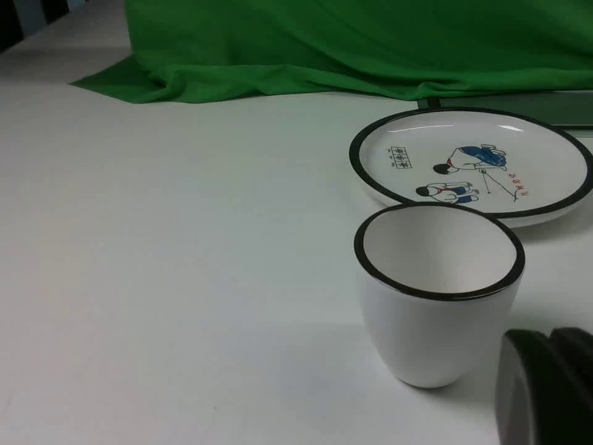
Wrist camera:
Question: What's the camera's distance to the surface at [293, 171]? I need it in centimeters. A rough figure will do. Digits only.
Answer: 48

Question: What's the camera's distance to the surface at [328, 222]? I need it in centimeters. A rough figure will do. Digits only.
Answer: 41

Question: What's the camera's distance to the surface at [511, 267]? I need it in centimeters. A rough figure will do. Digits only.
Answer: 24

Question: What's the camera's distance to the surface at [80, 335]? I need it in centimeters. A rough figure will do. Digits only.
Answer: 33

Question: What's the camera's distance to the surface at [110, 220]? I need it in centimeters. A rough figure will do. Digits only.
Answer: 43

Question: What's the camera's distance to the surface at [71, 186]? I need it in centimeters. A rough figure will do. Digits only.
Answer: 48

